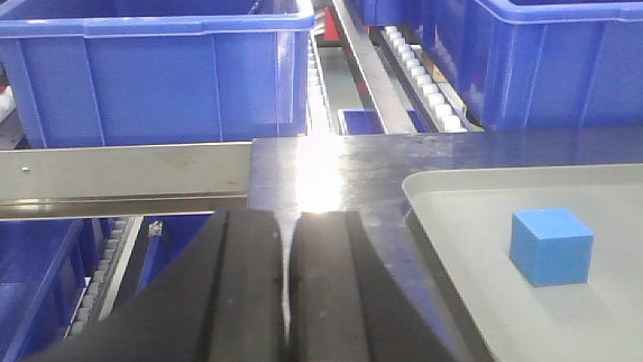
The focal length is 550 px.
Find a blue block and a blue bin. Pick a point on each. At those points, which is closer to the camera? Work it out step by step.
Blue block: pixel (551, 244), depth ≈ 34.0 cm
Blue bin: pixel (145, 43), depth ≈ 57.8 cm
Comparison: 34.0 < 57.8
Closer: blue block
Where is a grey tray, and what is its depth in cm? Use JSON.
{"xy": [565, 345], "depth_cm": 30.4}
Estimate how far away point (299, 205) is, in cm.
47.3
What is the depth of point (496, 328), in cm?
31.7
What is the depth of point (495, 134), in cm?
61.2
